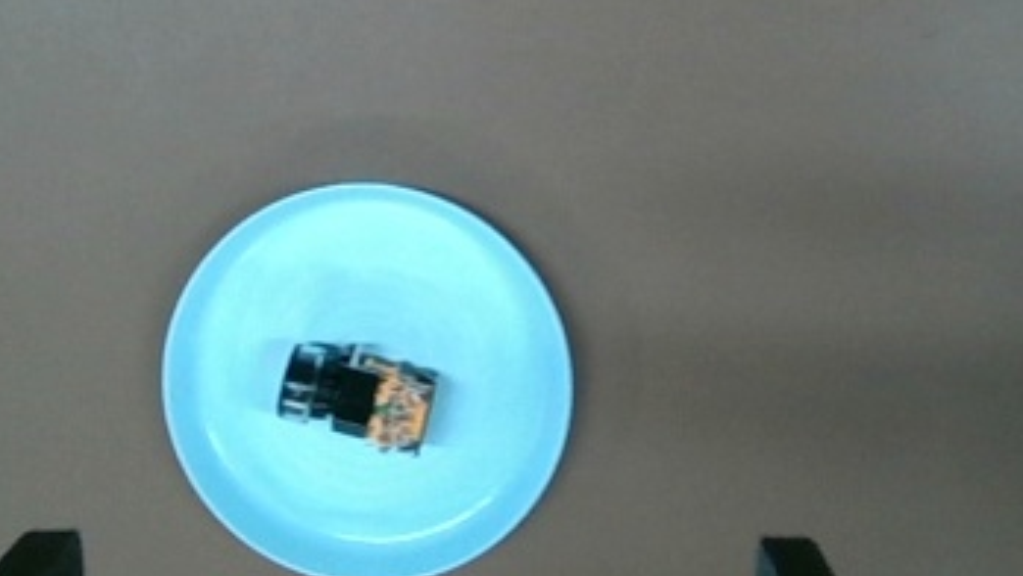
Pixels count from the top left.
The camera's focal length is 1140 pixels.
[request] In the real world, how wide is the plate at (483,304)? (Unit: inches)
[reply] For the plate at (483,304), the width is 7.4in.
[request] What's the camera's distance to the switch at (360,401)? (Unit: inches)
[reply] The camera is separated from the switch at (360,401) by 19.9in.
[request] Q: distance between the switch at (360,401) and the plate at (483,304)? (Unit: inches)
[reply] The direct distance between the switch at (360,401) and the plate at (483,304) works out to 2.8in.
